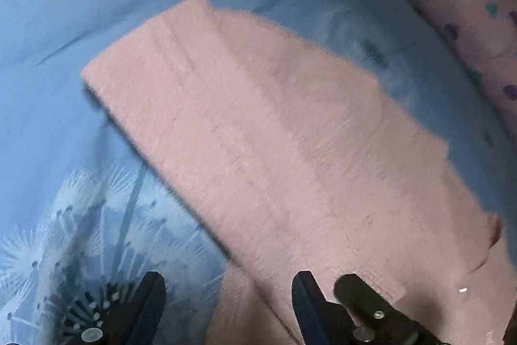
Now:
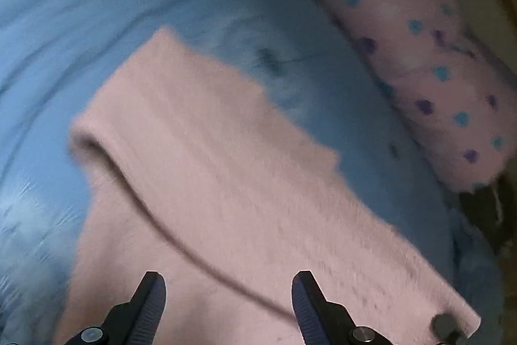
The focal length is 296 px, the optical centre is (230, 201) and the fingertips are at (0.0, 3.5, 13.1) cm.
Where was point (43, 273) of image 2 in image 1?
[198, 267]
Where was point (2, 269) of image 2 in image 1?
[150, 265]
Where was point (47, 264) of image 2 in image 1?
[203, 258]
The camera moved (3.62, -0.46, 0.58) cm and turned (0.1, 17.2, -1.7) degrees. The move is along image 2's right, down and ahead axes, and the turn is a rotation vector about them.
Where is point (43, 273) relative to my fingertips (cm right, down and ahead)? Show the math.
Match in image 1: (198, 267)
Lens distortion: too large to triangulate
Depth by eye: about 12.6 cm
Right of the camera: about -9.6 cm
Down from the camera: about 3.7 cm
Offset = (right, down, depth) - fingertips = (-9.6, 3.7, 12.6) - (0.0, 3.5, 13.1) = (-9.6, 0.2, -0.5) cm
Between the fingers? no
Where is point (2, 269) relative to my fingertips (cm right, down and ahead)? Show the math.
Match in image 1: (150, 265)
Lens distortion: too large to triangulate
Depth by eye: about 11.2 cm
Right of the camera: about -11.3 cm
Down from the camera: about 3.4 cm
Offset = (right, down, depth) - fingertips = (-11.3, 3.4, 11.2) - (0.0, 3.5, 13.1) = (-11.3, -0.1, -1.9) cm
Between the fingers? no
